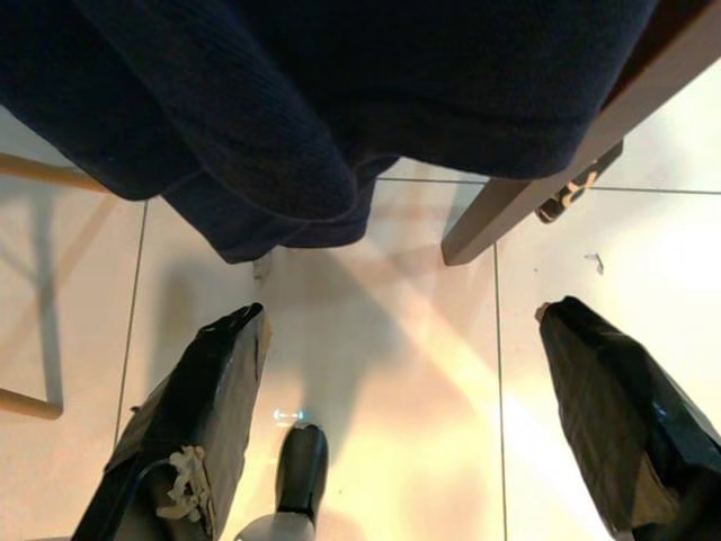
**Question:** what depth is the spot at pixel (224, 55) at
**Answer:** 8.0 cm

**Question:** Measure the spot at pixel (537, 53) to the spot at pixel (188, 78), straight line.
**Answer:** 6.5 cm

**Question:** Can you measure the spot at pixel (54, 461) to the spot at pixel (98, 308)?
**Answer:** 20.8 cm

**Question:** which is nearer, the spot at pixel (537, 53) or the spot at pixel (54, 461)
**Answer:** the spot at pixel (537, 53)

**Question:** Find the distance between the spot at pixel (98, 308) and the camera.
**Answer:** 65.8 cm

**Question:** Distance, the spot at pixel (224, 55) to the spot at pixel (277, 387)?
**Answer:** 61.2 cm

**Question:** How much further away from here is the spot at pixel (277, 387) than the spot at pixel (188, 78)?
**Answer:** 56.4 cm

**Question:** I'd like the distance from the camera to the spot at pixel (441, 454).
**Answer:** 63.6 cm

